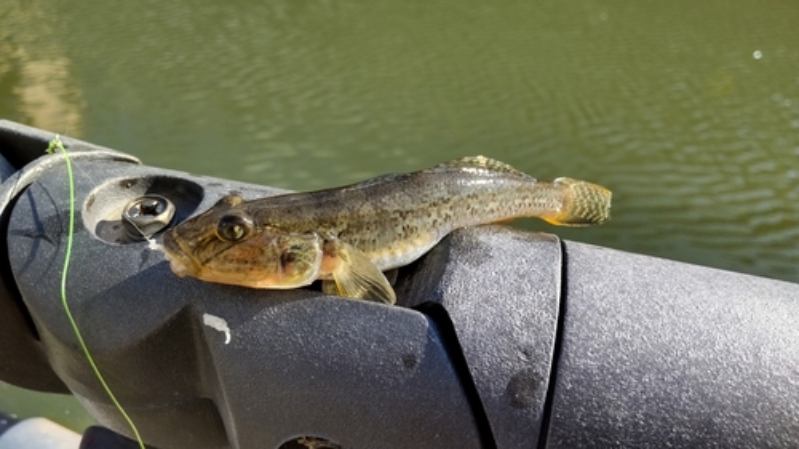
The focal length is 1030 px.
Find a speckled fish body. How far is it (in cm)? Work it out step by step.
Pixel: (373, 221)
Opposite edges: (168, 253), (606, 189)
Size in pixels = sqrt((606 - 168)**2 + (253 - 189)**2) = 443 px
True size ~ 12.3 cm
Depth = focal length * true size / size in pixels = 1030 * 12.3 / 443 = 28.6 cm
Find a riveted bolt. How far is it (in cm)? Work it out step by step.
Pixel: (147, 214)
Opposite edges: (125, 222), (173, 205)
Size in pixels = sqrt((173 - 125)**2 + (222 - 205)**2) = 51 px
True size ~ 1.4 cm
Depth = focal length * true size / size in pixels = 1030 * 1.4 / 51 = 28.3 cm
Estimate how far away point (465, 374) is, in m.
0.24
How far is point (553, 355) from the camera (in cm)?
24.4
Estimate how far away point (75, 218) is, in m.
0.28
